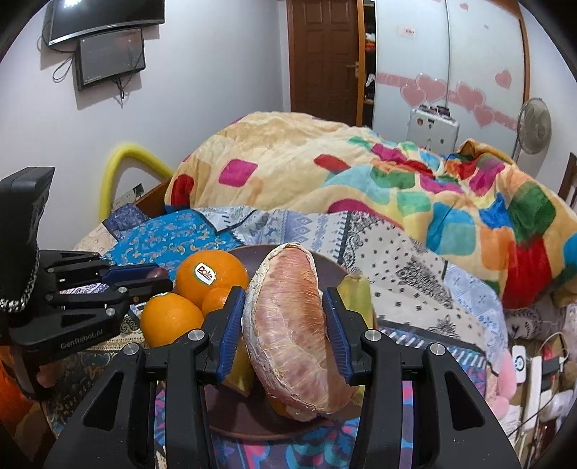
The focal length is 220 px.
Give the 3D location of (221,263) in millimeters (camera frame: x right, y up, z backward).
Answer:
(-49, -20, -176)

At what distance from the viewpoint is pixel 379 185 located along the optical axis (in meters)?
0.464

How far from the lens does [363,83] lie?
1402mm

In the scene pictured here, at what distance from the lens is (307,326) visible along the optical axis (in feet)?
0.332

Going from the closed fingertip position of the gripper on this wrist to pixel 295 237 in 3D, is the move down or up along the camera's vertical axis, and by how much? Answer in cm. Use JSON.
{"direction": "up", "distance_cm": 3.9}

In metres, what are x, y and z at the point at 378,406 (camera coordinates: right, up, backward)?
(0.026, -0.046, -0.044)

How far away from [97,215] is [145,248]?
1013mm

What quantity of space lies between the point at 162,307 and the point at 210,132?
1704 mm

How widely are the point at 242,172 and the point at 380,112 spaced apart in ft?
5.261

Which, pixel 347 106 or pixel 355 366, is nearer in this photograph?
pixel 355 366

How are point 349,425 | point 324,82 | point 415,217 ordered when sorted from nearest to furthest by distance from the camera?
point 349,425 → point 415,217 → point 324,82

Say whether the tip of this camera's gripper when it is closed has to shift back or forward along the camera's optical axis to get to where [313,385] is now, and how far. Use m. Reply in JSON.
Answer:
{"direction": "back", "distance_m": 0.046}

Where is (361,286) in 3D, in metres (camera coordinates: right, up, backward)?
(0.064, -0.038, -0.168)

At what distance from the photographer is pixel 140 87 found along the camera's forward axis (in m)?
0.852

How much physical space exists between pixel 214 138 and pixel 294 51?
7.283ft

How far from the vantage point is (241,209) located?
0.443 metres

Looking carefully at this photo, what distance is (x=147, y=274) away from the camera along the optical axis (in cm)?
17.1

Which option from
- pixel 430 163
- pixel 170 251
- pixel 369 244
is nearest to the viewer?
pixel 170 251

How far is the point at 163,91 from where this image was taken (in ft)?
3.311

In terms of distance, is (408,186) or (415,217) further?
(408,186)

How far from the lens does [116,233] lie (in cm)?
45.6

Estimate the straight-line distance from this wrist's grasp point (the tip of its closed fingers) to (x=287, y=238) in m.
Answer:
0.259

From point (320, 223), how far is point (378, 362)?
31.8 centimetres

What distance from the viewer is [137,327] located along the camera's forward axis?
184 mm

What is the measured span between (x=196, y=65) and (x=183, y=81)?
18.1cm

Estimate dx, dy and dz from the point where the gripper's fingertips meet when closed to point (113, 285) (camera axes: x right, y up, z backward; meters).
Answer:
(-0.127, 0.002, 0.000)
